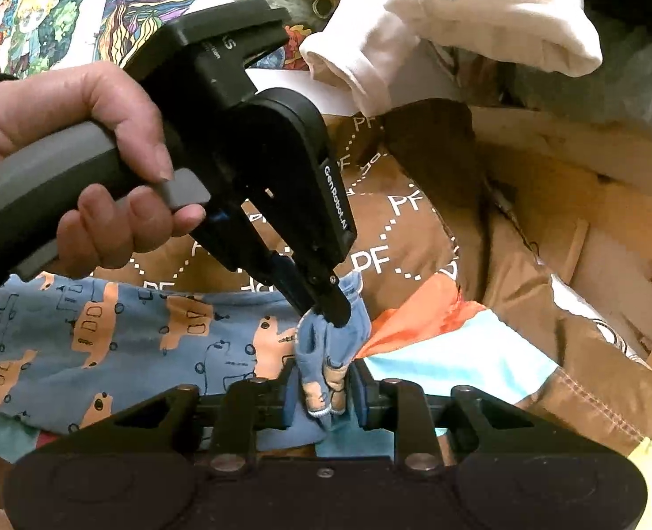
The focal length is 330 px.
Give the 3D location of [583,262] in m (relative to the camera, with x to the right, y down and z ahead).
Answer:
(0.289, -0.008, 0.290)

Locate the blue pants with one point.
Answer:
(101,336)

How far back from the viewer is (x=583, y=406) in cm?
11.1

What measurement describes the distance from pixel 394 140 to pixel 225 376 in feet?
1.119

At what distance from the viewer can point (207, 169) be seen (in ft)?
0.462

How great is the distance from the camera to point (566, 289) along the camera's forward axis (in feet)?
0.852

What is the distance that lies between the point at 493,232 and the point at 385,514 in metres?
0.300

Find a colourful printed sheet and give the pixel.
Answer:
(57, 27)

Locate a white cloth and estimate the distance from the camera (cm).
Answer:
(455, 40), 24.7 cm

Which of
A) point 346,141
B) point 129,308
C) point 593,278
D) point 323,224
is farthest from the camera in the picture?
point 346,141

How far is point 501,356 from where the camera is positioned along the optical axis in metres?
0.156

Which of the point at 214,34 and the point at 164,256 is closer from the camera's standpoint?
the point at 214,34

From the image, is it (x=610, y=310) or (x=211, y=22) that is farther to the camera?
(x=610, y=310)

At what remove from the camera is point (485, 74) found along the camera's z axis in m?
0.401

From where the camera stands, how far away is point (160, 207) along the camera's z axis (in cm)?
12.0

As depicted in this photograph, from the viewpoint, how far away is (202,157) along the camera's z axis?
0.137 m

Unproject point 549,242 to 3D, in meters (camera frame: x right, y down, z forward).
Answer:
(0.263, -0.031, 0.325)

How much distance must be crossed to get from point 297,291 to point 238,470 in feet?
0.500

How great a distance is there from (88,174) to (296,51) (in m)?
0.568

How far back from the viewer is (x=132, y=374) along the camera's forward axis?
0.194 meters
